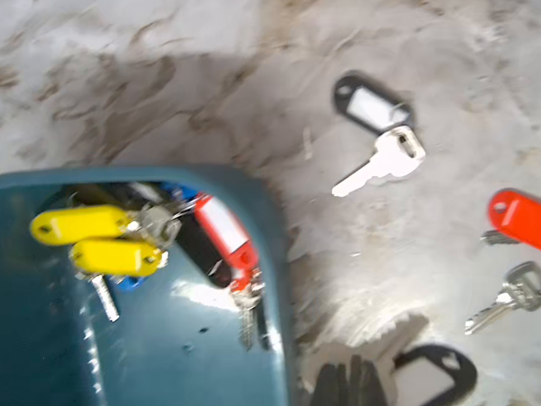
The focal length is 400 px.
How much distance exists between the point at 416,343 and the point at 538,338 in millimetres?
70

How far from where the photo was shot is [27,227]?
259 mm

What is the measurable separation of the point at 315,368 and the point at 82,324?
15.2 centimetres

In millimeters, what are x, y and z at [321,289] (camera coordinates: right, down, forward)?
(33, 47, 249)

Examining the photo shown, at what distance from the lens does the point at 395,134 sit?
0.209 metres

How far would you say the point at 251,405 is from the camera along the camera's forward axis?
28.0cm

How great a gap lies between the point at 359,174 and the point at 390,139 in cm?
2.6

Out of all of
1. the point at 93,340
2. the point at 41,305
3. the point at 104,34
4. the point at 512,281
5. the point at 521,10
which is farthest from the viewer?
the point at 93,340

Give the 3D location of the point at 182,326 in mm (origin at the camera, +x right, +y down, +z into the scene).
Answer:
(-51, 71, 281)

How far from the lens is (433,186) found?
0.700ft

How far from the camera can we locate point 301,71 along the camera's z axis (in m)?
0.218

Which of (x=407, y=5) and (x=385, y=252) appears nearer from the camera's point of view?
(x=407, y=5)

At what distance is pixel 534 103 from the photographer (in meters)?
0.186

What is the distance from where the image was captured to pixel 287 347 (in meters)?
0.202

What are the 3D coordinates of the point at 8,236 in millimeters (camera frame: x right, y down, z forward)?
(-134, 14, 250)

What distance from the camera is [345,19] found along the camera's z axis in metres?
0.204

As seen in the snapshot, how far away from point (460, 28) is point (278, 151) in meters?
0.117

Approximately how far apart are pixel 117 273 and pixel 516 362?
0.243 metres

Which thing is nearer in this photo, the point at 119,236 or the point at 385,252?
the point at 385,252

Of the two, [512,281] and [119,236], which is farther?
[119,236]

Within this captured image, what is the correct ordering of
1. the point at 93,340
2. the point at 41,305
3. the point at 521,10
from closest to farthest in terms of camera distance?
1. the point at 521,10
2. the point at 41,305
3. the point at 93,340

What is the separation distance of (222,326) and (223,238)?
65 millimetres

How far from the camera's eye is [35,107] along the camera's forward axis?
271 millimetres
